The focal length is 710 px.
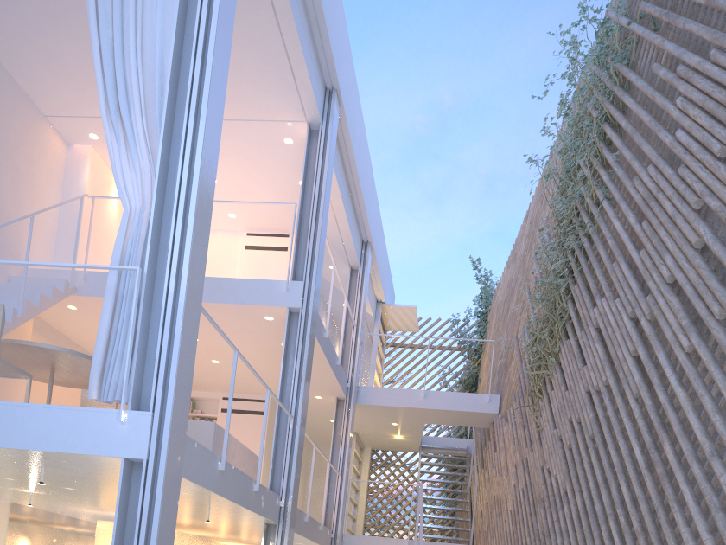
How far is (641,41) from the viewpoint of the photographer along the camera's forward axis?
3842 mm

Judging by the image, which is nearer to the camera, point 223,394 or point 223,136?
point 223,136

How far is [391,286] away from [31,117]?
4.14m

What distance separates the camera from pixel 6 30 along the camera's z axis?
474 centimetres

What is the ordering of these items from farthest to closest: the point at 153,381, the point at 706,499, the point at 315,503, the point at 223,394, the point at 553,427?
1. the point at 315,503
2. the point at 223,394
3. the point at 553,427
4. the point at 153,381
5. the point at 706,499

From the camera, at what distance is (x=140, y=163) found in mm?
3003

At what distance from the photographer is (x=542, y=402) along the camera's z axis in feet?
14.0

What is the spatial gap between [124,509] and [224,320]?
261 cm

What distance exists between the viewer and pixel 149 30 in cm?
326

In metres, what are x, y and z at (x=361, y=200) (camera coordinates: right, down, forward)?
(-0.01, -0.51, 6.27)

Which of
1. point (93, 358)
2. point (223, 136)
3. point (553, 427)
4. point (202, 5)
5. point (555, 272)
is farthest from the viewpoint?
point (223, 136)

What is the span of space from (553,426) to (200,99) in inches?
91.1

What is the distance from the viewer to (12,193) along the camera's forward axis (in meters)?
4.93

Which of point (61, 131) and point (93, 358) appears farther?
point (61, 131)

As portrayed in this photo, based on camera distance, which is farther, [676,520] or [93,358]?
[93,358]

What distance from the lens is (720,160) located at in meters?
2.43

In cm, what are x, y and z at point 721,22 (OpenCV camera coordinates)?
(118, -75, 283)

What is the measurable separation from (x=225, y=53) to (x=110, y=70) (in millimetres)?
442

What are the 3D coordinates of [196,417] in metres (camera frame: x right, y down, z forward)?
(-1.52, 1.24, 6.51)

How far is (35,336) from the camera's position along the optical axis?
519cm

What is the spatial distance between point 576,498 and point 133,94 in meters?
2.53

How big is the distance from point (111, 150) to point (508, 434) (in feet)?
11.0

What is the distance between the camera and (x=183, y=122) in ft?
9.79
